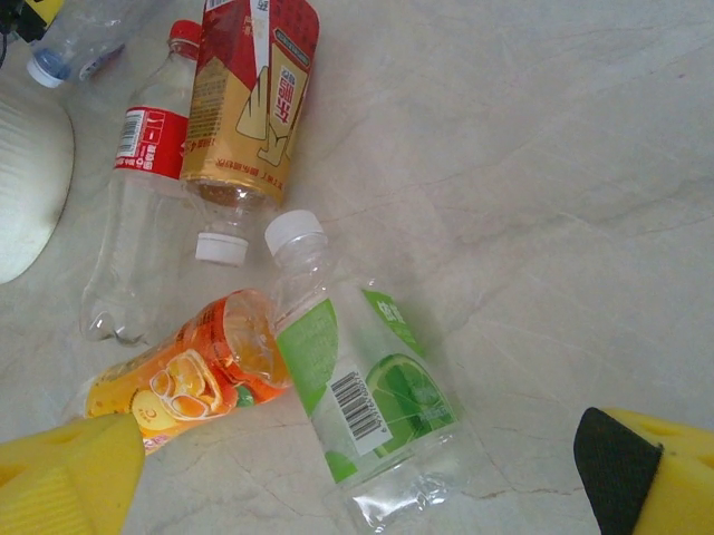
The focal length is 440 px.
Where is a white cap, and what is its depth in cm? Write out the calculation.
Pixel: (296, 223)
Edges: (265, 240), (316, 217)
Span in the image = sqrt((316 - 265)^2 + (240 - 217)^2) = 56 px
Physical span ≈ 3.2 cm
Distance = focal length * physical span / span in the image = 440 * 3.2 / 56 = 25.1 cm
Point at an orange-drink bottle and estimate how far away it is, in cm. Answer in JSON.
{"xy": [221, 365], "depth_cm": 22.1}
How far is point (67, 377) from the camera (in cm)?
38.9
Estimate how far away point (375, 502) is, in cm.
18.0
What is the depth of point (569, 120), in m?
0.22
